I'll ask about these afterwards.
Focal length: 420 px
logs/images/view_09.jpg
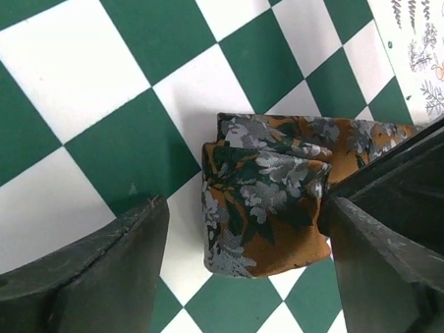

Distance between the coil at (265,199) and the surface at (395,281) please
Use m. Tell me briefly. ~0.069 metres
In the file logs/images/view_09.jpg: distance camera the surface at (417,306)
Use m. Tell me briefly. Maybe 0.067 metres.
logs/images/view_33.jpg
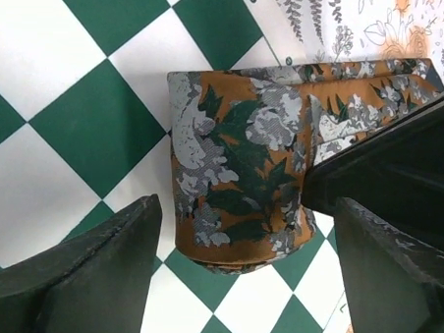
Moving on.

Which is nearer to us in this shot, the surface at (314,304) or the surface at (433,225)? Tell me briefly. Going with the surface at (433,225).
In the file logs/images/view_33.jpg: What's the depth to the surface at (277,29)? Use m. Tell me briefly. About 0.213 metres.
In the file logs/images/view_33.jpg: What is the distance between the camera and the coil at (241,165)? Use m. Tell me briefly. It's about 0.140 metres away.
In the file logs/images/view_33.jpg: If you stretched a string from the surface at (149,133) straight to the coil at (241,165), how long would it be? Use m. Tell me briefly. About 0.047 metres.
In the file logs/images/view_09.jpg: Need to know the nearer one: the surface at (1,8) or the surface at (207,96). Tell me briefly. The surface at (1,8) sits closer.
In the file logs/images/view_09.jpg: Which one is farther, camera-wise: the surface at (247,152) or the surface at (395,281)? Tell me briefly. The surface at (247,152).
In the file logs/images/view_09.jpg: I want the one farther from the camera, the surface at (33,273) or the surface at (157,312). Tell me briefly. The farther one is the surface at (157,312).
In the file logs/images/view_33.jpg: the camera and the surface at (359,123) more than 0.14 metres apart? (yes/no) yes
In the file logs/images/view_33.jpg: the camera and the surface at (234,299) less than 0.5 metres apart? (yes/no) yes
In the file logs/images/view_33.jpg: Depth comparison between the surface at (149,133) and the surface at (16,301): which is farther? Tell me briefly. The surface at (149,133) is deeper.
